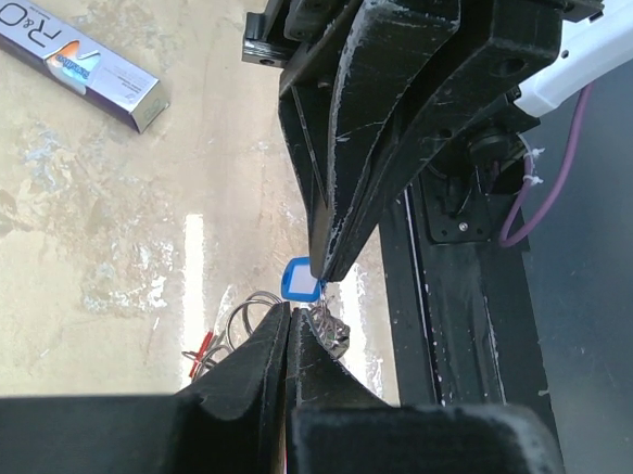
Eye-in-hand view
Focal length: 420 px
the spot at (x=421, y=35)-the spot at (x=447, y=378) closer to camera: The spot at (x=421, y=35).
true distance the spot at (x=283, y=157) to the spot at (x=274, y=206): 6 cm.
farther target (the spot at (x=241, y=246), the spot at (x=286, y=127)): The spot at (x=241, y=246).
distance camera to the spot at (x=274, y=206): 44 cm.
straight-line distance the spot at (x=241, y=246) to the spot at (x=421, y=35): 35 cm.
